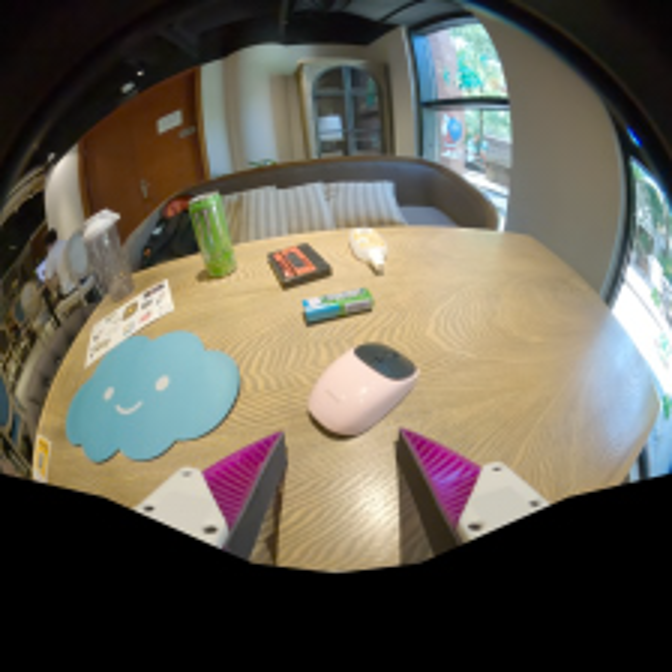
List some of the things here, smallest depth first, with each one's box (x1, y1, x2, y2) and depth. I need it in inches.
- pink computer mouse: [309, 342, 420, 435], 7.8 in
- blue cloud-shaped mat: [66, 333, 240, 462], 9.4 in
- green toothpaste box: [303, 288, 372, 324], 12.1 in
- green can: [189, 192, 237, 276], 13.7 in
- white sticker sheet: [84, 279, 174, 366], 15.4 in
- black and red box: [267, 243, 333, 288], 15.7 in
- white plastic bottle: [351, 228, 387, 273], 17.0 in
- striped pillow: [234, 186, 285, 243], 42.8 in
- striped pillow: [324, 180, 408, 228], 43.0 in
- striped pillow: [276, 183, 336, 234], 43.1 in
- striped pillow: [222, 192, 243, 243], 47.0 in
- grey sofa: [123, 156, 498, 270], 49.5 in

